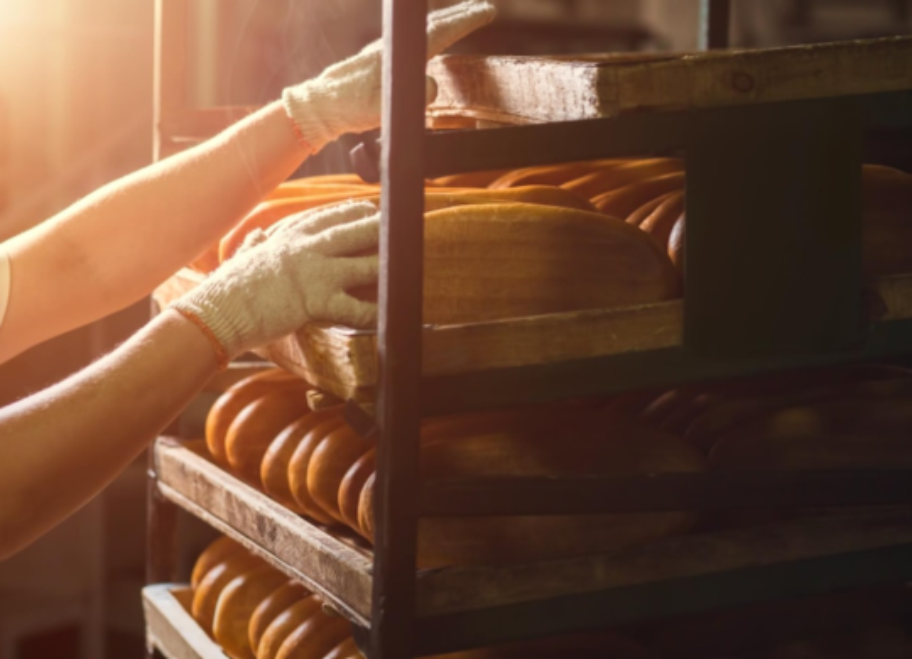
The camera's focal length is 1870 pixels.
How long is the golden brown bread loaf at (544,458), as best you can tell, in m?
Answer:
Maybe 0.29 m.
Could you tell me the width of the white knit glove at (289,279), in m?
Answer:
0.09 m wide.
How much is the width of the golden brown bread loaf at (544,458), in m?
Answer:
Best guess: 0.12 m.
Jaw opening for the wooden plank at (267,529), in m?
Answer:
Around 0.05 m across.
